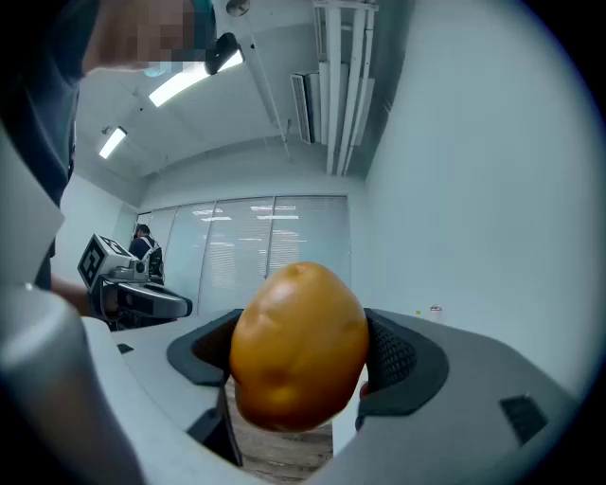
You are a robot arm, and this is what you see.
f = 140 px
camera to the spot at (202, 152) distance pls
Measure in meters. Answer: 2.801
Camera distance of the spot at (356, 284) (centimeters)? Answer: 170.9
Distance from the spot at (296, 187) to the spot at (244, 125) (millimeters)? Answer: 1442
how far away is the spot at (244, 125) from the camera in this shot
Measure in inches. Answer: 76.9
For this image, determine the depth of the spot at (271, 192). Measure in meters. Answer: 2.239
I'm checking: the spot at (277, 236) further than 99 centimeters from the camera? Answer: Yes
